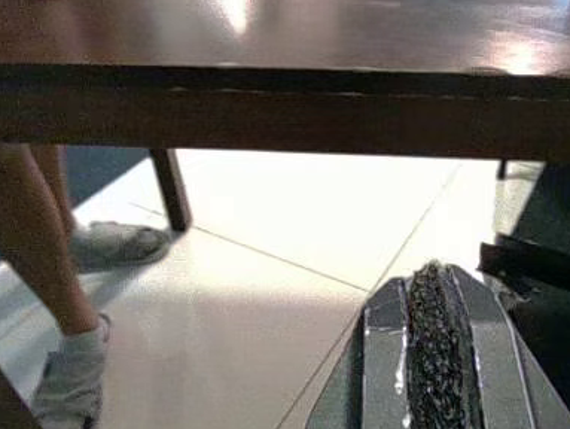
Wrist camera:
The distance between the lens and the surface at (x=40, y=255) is 39.9 inches.
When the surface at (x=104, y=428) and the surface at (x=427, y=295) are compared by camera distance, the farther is the surface at (x=104, y=428).
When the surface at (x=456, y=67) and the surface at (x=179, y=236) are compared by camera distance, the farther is the surface at (x=179, y=236).
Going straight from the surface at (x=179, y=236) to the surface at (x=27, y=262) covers 16.8 inches.
